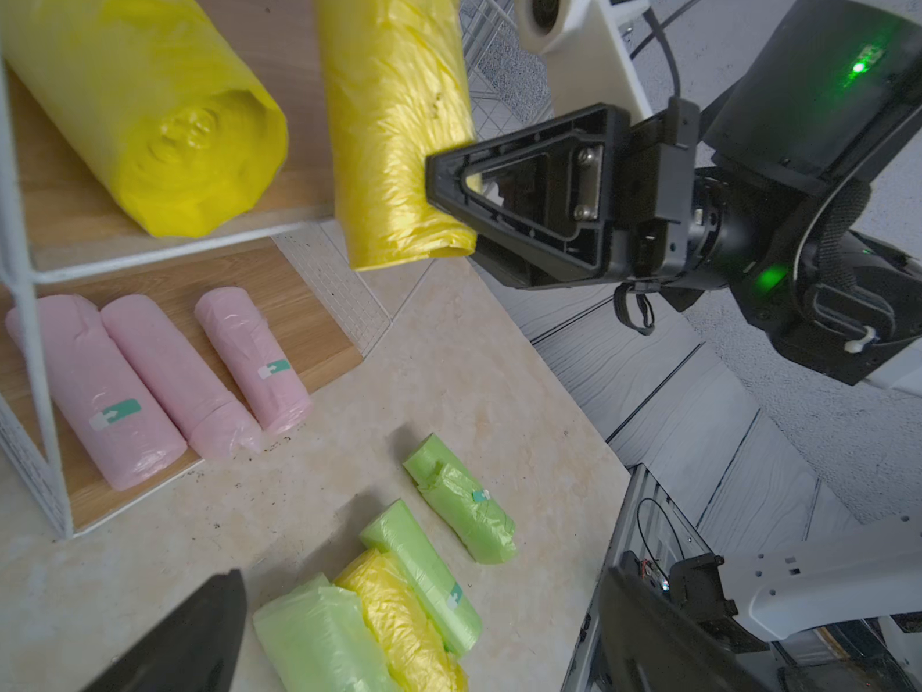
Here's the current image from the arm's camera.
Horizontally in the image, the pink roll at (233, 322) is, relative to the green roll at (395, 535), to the left.
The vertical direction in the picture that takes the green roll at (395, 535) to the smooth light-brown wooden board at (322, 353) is up.
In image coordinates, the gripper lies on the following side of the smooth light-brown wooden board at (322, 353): right.
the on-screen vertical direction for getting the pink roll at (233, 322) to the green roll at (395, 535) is down
